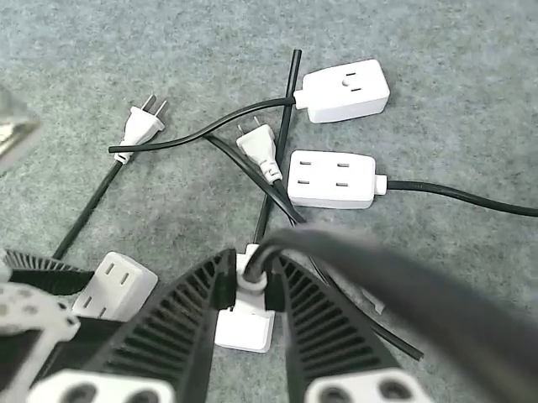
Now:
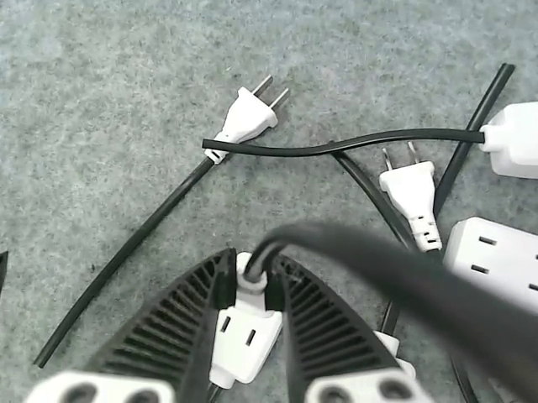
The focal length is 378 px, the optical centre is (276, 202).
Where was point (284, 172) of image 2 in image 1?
[175, 159]
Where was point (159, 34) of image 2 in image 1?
[71, 86]
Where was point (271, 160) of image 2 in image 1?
[164, 152]
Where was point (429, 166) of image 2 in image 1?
[266, 127]
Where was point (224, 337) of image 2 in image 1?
[140, 273]
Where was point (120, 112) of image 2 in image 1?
[49, 147]
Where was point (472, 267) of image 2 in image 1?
[298, 182]
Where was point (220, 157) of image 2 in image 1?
[126, 158]
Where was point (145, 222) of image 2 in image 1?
[78, 218]
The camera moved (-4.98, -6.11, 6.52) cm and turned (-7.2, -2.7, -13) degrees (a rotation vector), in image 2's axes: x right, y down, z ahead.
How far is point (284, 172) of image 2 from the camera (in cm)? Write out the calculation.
In image 1: (175, 159)
Lens distortion: small
Without the rotation = (175, 159) rotated by (7.2, 2.7, 13) degrees = (209, 91)
Shift in y = 91 - 172 = -81 px
Pixels from centre = 91 - 202 = -111 px
Depth = (focal length * move down - pixels from centre * move ahead) / shift = (378 * (-6.11) - (-111) * 6.52) / (-81) = (-2309.58 - (-723.72)) / (-81) = -1585.86 / (-81) = 19.6 cm
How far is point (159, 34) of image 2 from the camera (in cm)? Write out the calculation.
In image 1: (71, 86)
Lens distortion: small
Without the rotation = (71, 86) rotated by (7.2, 2.7, 13) degrees = (120, -8)
Shift in y = -8 - 34 = -42 px
Pixels from centre = -8 - 202 = -210 px
Depth = (focal length * move down - pixels from centre * move ahead) / shift = (378 * (-6.11) - (-210) * 6.52) / (-42) = (-2309.58 - (-1369.2)) / (-42) = -940.38 / (-42) = 22.4 cm
